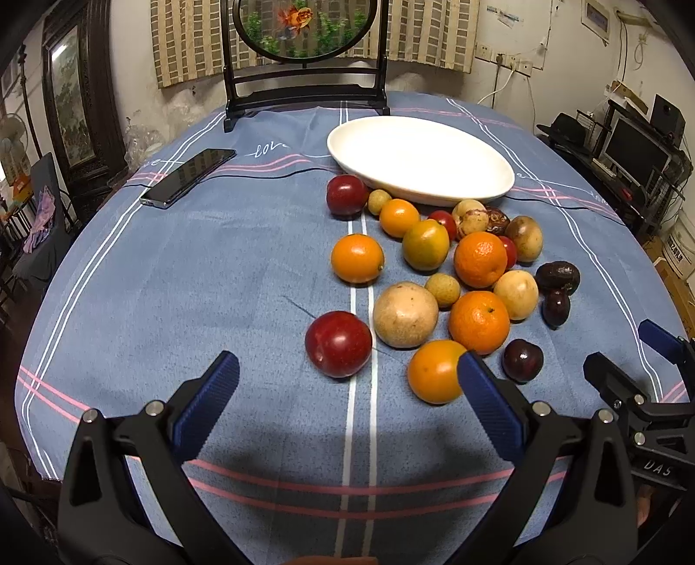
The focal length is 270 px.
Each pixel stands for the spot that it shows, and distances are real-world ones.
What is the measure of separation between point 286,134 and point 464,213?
1.080 feet

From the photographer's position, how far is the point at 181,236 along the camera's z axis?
24.0 centimetres

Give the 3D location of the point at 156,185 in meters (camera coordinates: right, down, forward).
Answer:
(-0.279, -0.131, 0.301)

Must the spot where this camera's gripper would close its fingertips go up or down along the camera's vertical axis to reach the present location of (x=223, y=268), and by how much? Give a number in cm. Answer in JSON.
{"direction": "up", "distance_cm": 4.1}

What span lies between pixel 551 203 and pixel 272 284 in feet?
1.260

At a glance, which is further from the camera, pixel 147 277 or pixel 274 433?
pixel 147 277

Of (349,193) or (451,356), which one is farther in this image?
(349,193)

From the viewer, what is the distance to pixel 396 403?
0.145 meters

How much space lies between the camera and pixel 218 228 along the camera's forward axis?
246mm

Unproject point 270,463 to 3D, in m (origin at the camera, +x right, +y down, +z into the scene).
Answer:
(-0.042, 0.102, 0.115)

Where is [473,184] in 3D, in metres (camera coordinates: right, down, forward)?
(0.163, -0.118, 0.305)

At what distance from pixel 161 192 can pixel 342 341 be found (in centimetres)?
32.7

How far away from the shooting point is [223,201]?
0.909ft

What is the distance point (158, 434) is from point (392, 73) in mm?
1321

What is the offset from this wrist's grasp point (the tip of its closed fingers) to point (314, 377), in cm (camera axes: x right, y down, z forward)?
(-2.0, 2.8, 2.5)

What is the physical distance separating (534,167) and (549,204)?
12.7 cm

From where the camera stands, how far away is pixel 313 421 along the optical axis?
0.135m

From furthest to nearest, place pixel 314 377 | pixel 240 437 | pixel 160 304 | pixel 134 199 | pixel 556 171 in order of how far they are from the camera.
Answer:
pixel 556 171, pixel 134 199, pixel 160 304, pixel 314 377, pixel 240 437

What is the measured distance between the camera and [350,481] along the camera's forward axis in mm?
110

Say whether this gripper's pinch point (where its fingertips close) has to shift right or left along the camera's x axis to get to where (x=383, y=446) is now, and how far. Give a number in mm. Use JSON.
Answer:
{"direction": "right", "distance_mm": 20}

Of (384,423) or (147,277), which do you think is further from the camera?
(147,277)

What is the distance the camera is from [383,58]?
430mm

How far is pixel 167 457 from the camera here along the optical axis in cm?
4.3

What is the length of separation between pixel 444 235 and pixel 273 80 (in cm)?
120.3

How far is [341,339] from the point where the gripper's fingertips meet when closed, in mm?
10

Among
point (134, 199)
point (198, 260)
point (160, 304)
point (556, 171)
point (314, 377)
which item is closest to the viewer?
point (314, 377)

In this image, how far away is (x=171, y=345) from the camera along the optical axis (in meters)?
0.162
